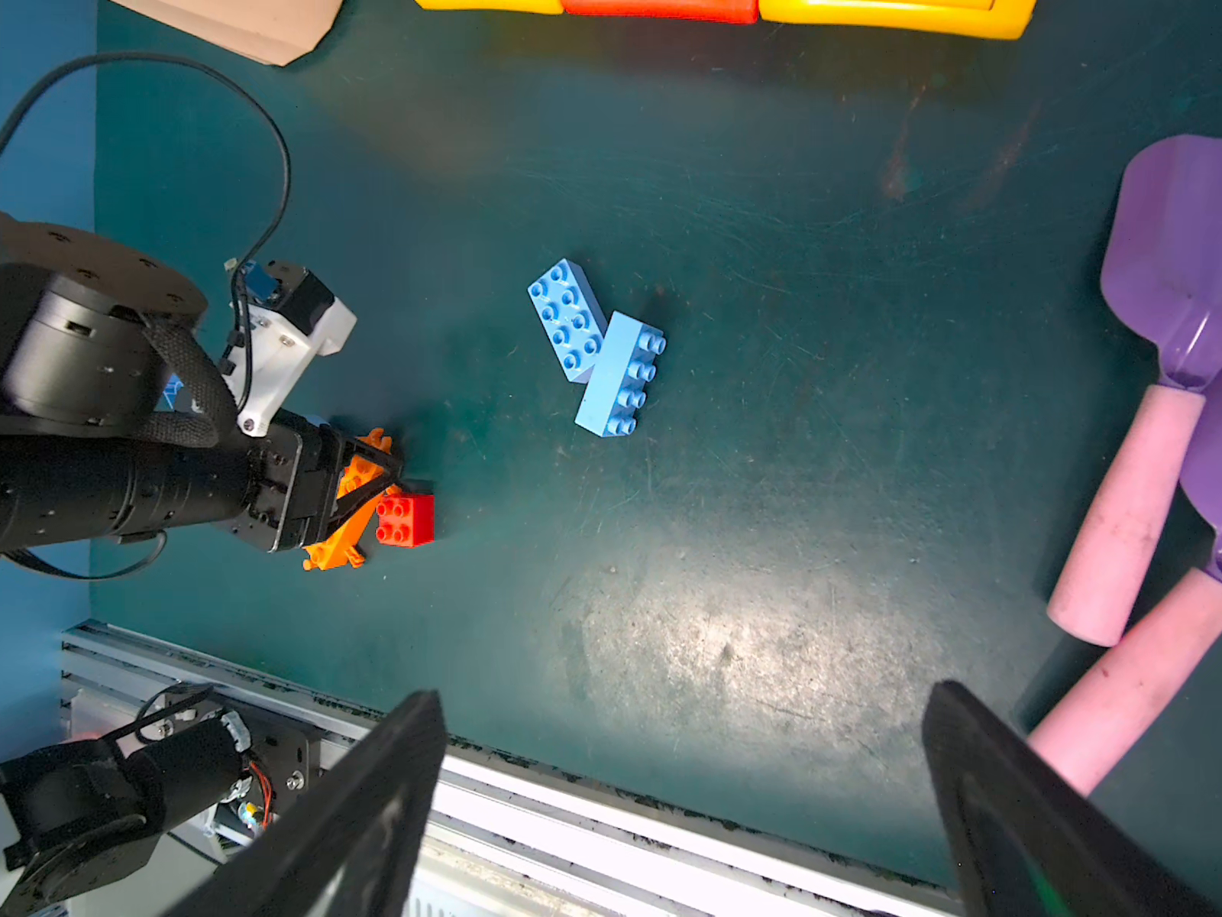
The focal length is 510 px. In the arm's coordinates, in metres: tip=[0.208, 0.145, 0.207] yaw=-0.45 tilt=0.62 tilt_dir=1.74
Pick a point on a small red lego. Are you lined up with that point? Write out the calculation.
Small red lego: pixel (405, 510)
Going straight down, the gripper lands at: (799, 535)
Error right in the picture: about -0.265 m
Error up in the picture: about 0.003 m
Picture right, in the arm's axes = (cos(yaw), sin(yaw)) = (cos(-0.45), sin(-0.45)) = (0.900, -0.435)
Picture up, in the arm's axes = (-sin(yaw), cos(yaw)) = (0.435, 0.900)
Move = error right * picture right + error up * picture up = -0.265 * (0.900, -0.435) + 0.003 * (0.435, 0.900) = (-0.237, 0.118) m
New position = tip + move = (0.208, 0.145) + (-0.237, 0.118) = (-0.029, 0.263) m
Length of the move = sqrt((-0.237)^2 + 0.118^2) = 0.265 m
Lined up (within 0.02 m)? 0.265 >= 0.02, so no
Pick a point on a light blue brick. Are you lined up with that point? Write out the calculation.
Light blue brick: pixel (624, 371)
Going straight down, the gripper lands at: (799, 535)
Error right in the picture: about -0.088 m
Error up in the picture: about 0.084 m
Picture right, in the arm's axes = (cos(yaw), sin(yaw)) = (cos(-0.45), sin(-0.45)) = (0.900, -0.435)
Picture up, in the arm's axes = (-sin(yaw), cos(yaw)) = (0.435, 0.900)
Move = error right * picture right + error up * picture up = -0.088 * (0.900, -0.435) + 0.084 * (0.435, 0.900) = (-0.043, 0.114) m
New position = tip + move = (0.208, 0.145) + (-0.043, 0.114) = (0.165, 0.259) m
Length of the move = sqrt((-0.043)^2 + 0.114^2) = 0.122 m
Lined up (within 0.02 m)? 0.122 >= 0.02, so no
